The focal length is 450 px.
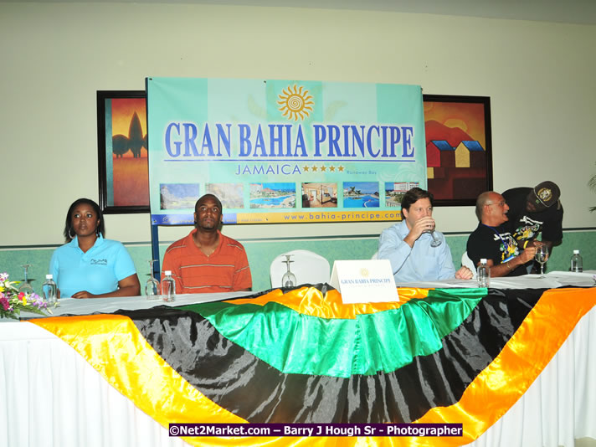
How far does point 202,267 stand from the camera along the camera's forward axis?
308 centimetres

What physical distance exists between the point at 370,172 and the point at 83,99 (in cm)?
274

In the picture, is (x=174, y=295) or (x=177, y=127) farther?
(x=177, y=127)

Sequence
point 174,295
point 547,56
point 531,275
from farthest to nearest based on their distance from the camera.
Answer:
point 547,56 → point 531,275 → point 174,295

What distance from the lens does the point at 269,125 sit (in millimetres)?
4183

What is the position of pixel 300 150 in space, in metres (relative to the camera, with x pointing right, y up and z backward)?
(0.02, 0.70, -4.23)

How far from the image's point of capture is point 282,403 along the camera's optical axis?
1747 mm

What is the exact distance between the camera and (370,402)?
5.82ft

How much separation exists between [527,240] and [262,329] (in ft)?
6.93

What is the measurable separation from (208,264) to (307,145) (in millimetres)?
1694

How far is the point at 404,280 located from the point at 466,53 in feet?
9.45

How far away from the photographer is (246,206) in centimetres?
419

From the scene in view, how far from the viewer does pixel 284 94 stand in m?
4.22

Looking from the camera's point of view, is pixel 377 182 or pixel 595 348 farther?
pixel 377 182

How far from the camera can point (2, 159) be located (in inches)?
157

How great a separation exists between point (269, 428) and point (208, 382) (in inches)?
11.7

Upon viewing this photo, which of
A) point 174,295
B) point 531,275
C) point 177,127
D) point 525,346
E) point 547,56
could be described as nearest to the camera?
point 525,346

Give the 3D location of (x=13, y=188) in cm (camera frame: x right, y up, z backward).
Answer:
(-254, 31, -400)

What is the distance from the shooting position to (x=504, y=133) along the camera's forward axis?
4.69 m

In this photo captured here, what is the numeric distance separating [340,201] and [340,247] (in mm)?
453

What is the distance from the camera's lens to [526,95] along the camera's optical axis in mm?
4723

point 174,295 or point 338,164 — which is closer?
point 174,295

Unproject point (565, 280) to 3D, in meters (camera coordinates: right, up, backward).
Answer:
(1.55, -0.33, -2.56)
